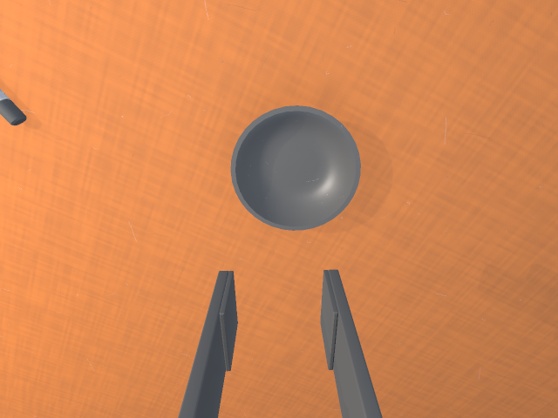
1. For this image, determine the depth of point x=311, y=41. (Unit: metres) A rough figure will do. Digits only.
0.18
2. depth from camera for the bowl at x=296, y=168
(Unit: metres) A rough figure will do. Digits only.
0.21
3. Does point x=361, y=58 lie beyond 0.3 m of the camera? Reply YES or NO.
NO
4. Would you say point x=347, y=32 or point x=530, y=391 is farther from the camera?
point x=530, y=391
